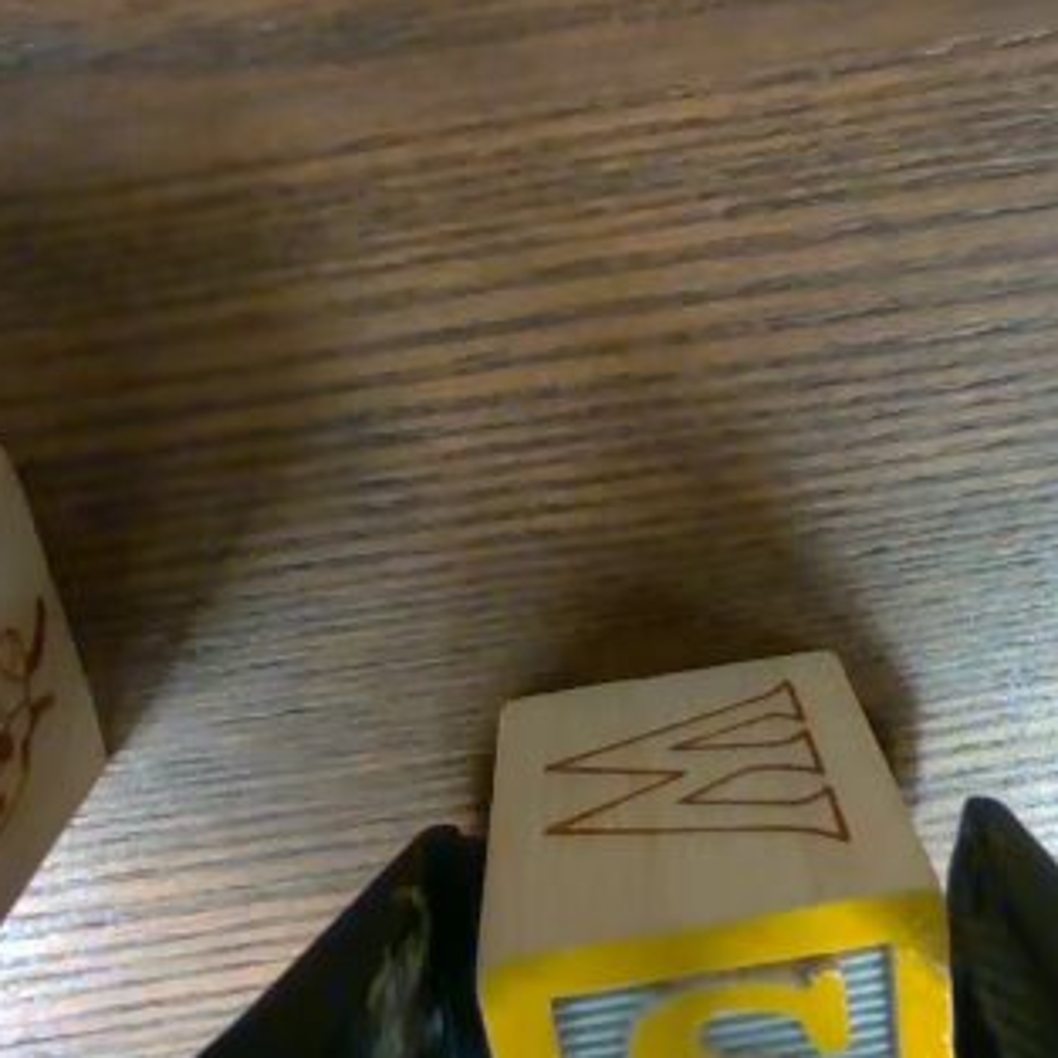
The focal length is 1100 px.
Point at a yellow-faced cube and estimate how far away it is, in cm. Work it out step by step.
Position in the image: (708, 910)
Edge pixels: (487, 889), (930, 873)
Span in pixels = sqrt((930 - 487)^2 + (889 - 873)^2) = 443 px
True span: about 3.1 cm
Depth = focal length * true span / span in pixels = 1100 * 3.1 / 443 = 7.7 cm
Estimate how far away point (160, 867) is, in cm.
9.8
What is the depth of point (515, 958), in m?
0.073
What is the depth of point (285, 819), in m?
0.097
